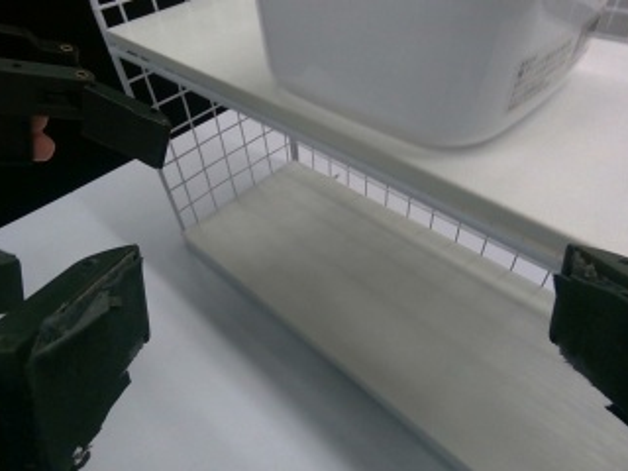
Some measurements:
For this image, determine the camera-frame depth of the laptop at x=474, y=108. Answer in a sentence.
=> I can't find the laptop in this picture.
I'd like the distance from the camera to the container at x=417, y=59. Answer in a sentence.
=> I'd estimate 14.3 cm.
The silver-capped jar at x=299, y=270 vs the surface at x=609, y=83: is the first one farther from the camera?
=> No silver-capped jar in view, so I can't say.
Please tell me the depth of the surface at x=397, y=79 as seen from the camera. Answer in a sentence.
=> The surface at x=397, y=79 sits about 15.2 cm away.
